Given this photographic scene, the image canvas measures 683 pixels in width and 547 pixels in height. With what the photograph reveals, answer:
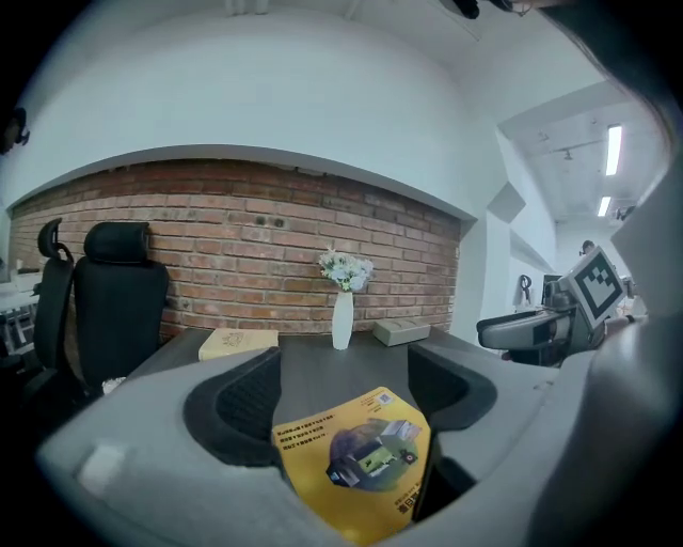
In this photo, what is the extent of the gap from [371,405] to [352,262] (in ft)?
1.33

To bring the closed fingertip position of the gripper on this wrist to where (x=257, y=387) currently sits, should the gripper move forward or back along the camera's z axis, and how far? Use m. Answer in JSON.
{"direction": "back", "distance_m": 0.053}

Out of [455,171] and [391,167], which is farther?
[455,171]

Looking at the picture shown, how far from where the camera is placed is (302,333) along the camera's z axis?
638 mm

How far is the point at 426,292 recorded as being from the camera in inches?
33.49

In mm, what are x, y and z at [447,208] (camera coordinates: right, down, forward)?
(556, -334, 757)

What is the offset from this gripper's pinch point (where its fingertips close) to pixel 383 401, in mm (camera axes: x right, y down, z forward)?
(83, 255, 204)

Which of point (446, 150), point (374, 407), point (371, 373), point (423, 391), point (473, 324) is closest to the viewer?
point (423, 391)

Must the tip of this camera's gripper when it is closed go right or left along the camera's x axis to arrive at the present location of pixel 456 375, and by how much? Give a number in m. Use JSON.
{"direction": "right", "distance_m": 0.036}

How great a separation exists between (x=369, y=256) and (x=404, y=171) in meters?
0.40

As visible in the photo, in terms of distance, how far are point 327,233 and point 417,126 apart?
2.387ft

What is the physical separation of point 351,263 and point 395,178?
1.291 ft

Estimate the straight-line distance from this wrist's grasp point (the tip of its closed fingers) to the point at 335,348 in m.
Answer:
0.50

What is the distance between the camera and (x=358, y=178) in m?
0.61

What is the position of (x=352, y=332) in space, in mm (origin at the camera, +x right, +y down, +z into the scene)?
(36, 285, 709)

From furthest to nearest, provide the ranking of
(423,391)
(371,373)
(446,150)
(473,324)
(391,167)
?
(473,324) > (446,150) > (391,167) > (371,373) > (423,391)

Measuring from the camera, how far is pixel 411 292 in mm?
813

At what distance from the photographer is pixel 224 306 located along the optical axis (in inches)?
21.04

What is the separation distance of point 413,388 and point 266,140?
681 millimetres

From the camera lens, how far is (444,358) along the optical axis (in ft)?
0.21

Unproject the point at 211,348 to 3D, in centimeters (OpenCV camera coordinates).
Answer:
(-37.2, 22.0, 35.0)

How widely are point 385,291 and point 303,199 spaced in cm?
55.2

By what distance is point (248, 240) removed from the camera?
555 mm

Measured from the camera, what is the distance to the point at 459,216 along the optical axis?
82.0 centimetres

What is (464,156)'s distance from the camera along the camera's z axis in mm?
747

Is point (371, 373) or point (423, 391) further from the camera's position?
point (371, 373)

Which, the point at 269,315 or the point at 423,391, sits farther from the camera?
the point at 269,315
